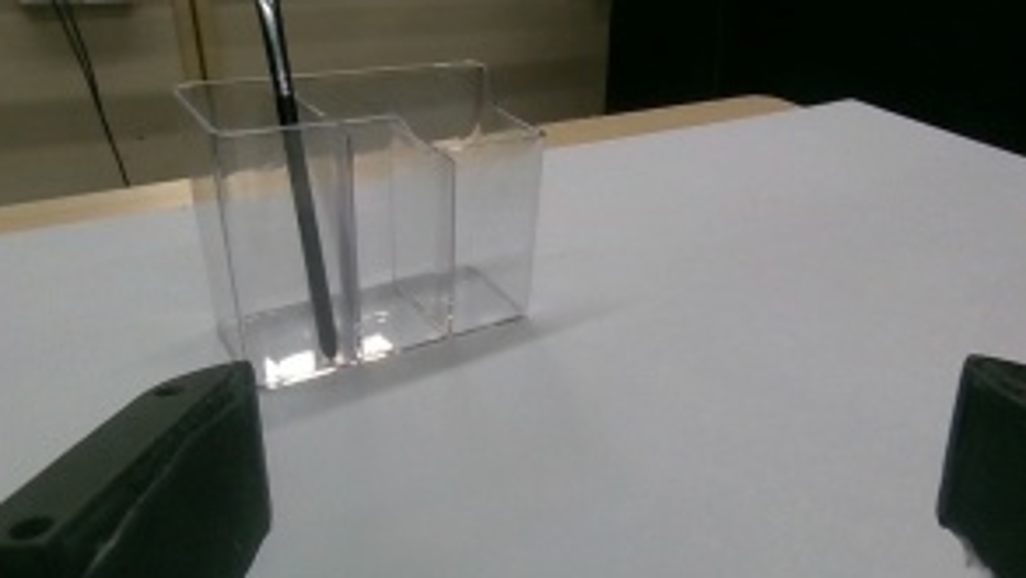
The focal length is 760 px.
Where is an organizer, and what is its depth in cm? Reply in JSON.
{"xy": [421, 162], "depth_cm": 27.6}
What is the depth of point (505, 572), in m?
0.226
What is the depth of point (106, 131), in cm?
135.8
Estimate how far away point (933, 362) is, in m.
0.342
